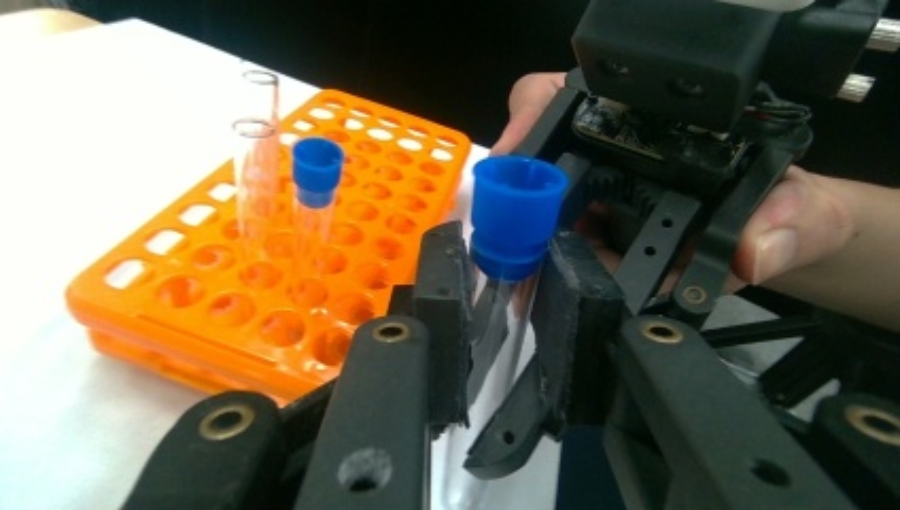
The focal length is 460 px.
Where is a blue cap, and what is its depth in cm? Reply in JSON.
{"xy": [508, 217], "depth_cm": 8.8}
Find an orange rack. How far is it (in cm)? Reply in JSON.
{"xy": [185, 311], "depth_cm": 18.1}
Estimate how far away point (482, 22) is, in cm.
91.5
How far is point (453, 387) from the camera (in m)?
0.08
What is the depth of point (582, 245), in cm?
9.5
